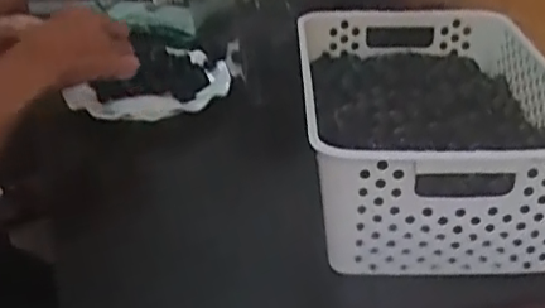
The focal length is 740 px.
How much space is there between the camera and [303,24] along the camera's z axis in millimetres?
757

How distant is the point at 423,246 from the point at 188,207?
401mm

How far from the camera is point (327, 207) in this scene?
53.4 centimetres

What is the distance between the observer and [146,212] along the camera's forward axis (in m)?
0.870

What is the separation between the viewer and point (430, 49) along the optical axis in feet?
2.542

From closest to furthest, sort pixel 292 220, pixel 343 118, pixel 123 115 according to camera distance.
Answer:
pixel 343 118, pixel 123 115, pixel 292 220

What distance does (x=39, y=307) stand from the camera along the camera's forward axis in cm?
72.5

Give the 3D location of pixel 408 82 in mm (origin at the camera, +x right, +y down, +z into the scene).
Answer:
(121, -63, 656)

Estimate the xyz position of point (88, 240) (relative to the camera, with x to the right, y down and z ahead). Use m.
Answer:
(-0.219, 0.103, 0.879)

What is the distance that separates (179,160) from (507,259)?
1.378 ft

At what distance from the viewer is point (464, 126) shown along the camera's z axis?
0.598 m

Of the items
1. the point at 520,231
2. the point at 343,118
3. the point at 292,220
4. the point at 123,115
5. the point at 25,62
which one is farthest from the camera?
the point at 292,220

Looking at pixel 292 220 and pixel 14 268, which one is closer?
pixel 14 268

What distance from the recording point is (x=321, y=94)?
25.41 inches

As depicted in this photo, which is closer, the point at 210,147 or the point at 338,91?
the point at 338,91

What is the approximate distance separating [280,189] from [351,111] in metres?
0.293

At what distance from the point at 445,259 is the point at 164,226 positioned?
0.431 meters

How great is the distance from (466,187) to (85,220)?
494 millimetres

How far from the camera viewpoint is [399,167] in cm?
49.5

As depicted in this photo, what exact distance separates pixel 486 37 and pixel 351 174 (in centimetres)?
33.1

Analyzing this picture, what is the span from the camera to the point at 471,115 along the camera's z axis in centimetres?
61.6

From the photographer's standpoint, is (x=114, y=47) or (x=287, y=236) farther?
(x=287, y=236)

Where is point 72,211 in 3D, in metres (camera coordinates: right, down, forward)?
(-0.229, 0.066, 0.847)
